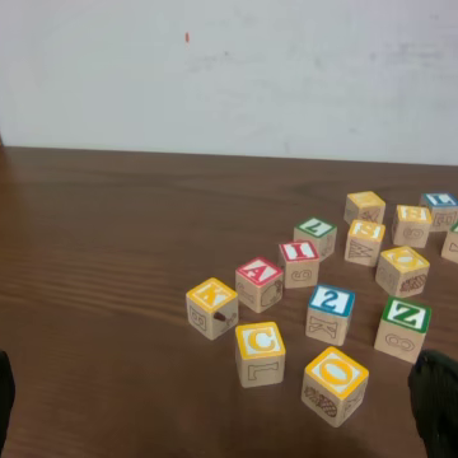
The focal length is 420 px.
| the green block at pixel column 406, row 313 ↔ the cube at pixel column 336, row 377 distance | 8.1 cm |
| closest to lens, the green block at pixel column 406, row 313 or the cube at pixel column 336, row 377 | The cube |
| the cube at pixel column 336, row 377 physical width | 4.0 cm |
